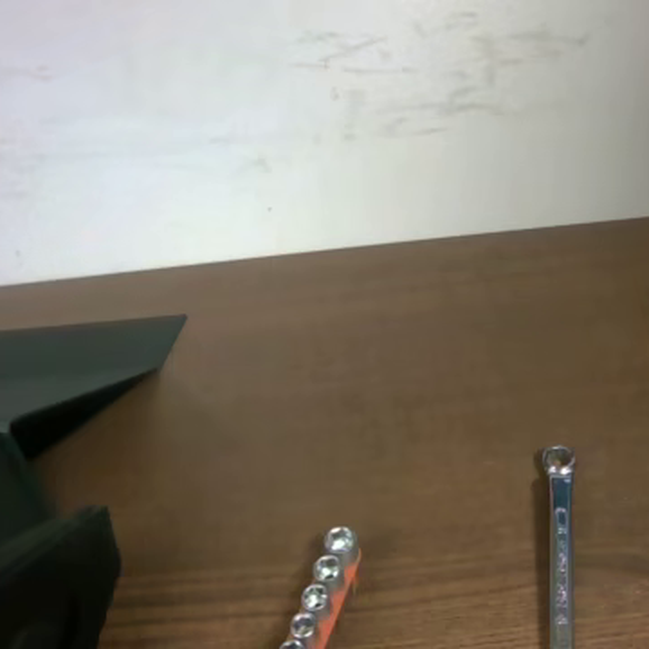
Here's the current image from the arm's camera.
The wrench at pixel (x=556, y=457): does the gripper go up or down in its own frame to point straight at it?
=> Move down.
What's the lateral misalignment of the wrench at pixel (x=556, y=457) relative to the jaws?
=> From here, 9.2 cm to the right.
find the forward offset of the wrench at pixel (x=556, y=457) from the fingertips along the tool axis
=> 20.9 cm along the approach axis.
